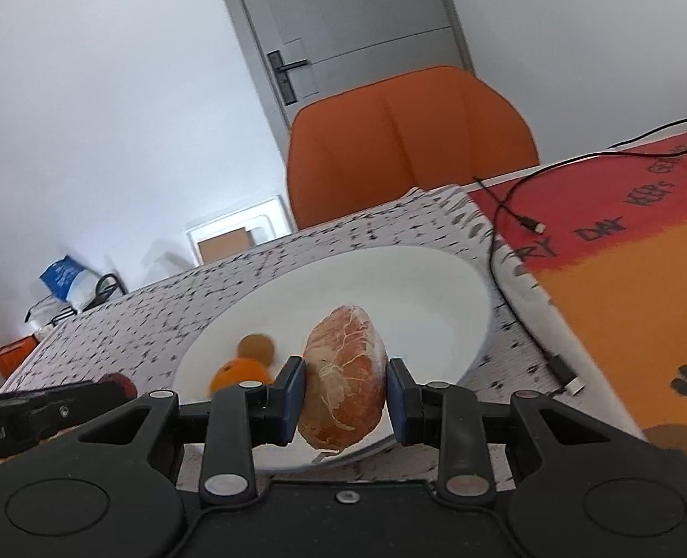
Who's farther from the camera here, the spot at (477, 10) or the spot at (9, 227)?
=> the spot at (9, 227)
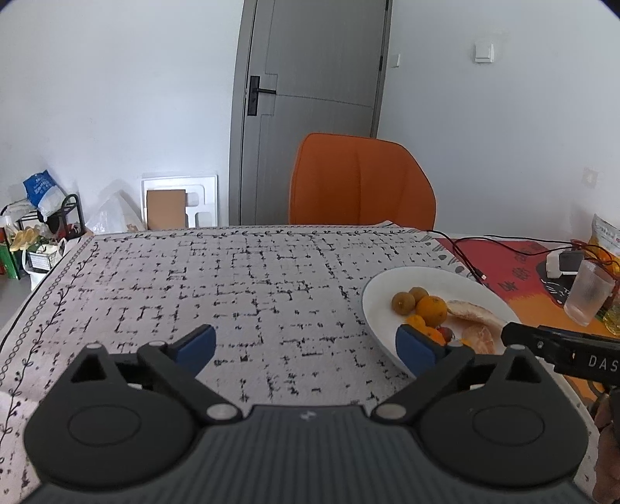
Who's farther from the camera here, the spot at (440, 455) or the spot at (277, 259)?
=> the spot at (277, 259)
